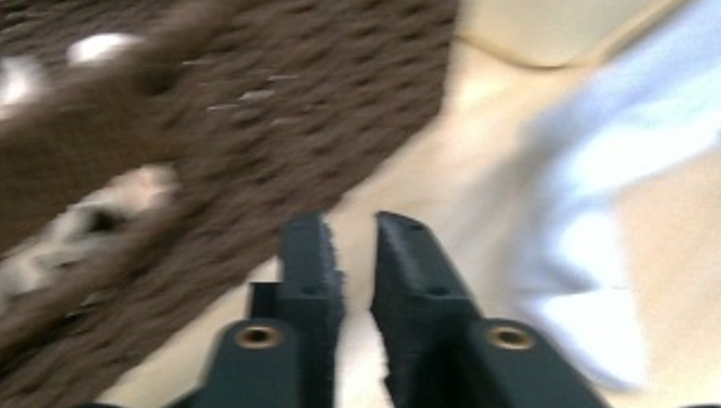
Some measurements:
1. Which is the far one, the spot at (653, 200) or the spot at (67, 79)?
the spot at (653, 200)
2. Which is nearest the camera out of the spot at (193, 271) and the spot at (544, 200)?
the spot at (193, 271)
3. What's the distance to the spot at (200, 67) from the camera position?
approximately 4.9 in
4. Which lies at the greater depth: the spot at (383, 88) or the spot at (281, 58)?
the spot at (383, 88)
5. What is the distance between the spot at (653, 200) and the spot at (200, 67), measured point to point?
approximately 7.7 in
